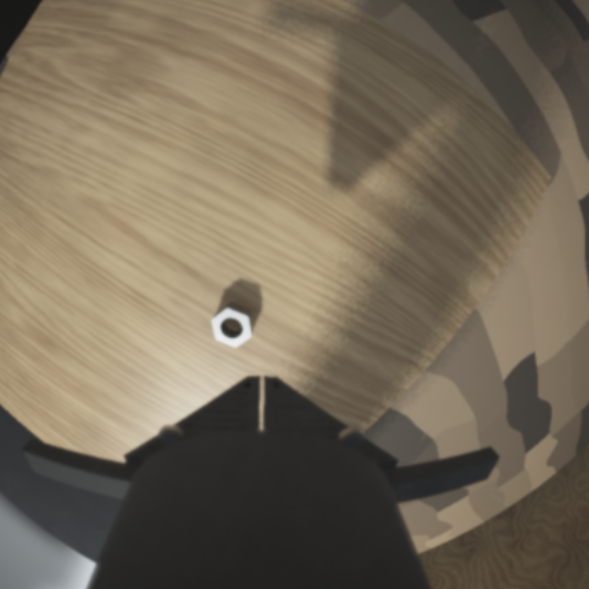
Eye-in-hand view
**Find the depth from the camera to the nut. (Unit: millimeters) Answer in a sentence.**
It's 156 millimeters away.

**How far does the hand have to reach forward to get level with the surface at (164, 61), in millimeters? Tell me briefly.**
Estimated 47 millimeters.

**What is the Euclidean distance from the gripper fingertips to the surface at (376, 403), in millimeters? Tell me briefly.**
Around 102 millimeters to the surface at (376, 403).

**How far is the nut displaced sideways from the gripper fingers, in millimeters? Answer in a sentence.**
It comes to 19 millimeters to the left.

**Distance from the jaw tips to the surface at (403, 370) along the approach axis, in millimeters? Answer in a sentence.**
That'd be 51 millimeters.

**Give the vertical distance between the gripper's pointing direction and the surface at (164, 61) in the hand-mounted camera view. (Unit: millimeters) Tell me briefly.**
Just 153 millimeters up.

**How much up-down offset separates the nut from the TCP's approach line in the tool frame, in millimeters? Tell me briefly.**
2 millimeters up in the tool frame.

